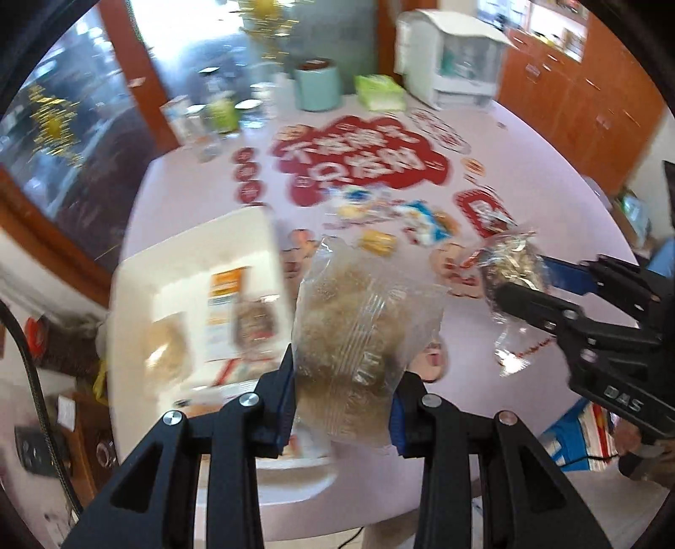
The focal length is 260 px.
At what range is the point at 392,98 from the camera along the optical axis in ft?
1.645

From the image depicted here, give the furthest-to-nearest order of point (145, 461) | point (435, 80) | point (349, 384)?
1. point (435, 80)
2. point (349, 384)
3. point (145, 461)

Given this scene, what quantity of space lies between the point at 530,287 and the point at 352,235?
26.5 centimetres

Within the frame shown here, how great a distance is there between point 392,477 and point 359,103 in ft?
2.530

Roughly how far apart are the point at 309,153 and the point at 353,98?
0.297 metres

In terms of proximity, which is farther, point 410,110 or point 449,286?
point 410,110

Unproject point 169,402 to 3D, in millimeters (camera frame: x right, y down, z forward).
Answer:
(-223, 156, 271)

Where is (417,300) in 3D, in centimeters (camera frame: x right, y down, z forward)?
(3.2, 0.6, 9.9)

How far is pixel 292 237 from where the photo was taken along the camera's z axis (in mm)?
372

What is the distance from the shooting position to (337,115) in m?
0.532

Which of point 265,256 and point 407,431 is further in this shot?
point 265,256

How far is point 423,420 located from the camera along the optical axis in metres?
0.071

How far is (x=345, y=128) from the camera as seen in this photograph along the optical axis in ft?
1.639

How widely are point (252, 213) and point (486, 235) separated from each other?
344 mm

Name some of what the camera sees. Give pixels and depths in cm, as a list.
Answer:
- white box (190, 270): 34.1 cm

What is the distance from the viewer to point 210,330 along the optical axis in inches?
11.57

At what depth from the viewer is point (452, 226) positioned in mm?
357

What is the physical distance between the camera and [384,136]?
0.479 m
